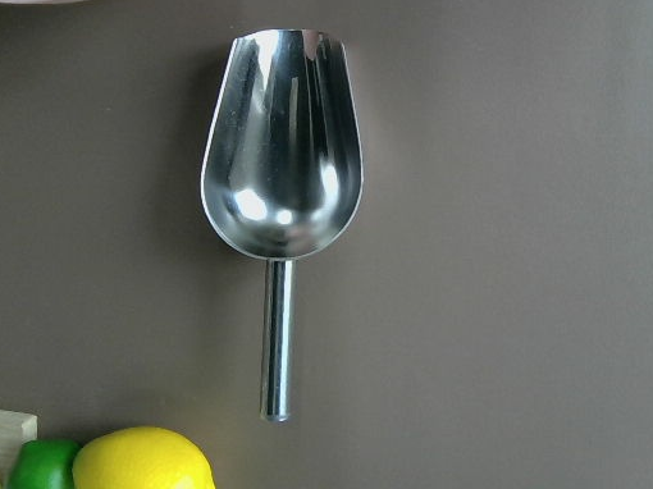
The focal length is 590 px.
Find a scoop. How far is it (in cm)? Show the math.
Location: (281, 149)
Opposite edges: (282, 30), (282, 420)
Size in the image = 420 - 30 = 390 px
Actual size ≈ 23.9 cm
Depth = focal length × actual size / size in the image = 590 × 23.9 / 390 = 36.2 cm
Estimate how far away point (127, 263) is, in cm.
40.3
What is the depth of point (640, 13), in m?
0.38
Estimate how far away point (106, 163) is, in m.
0.40
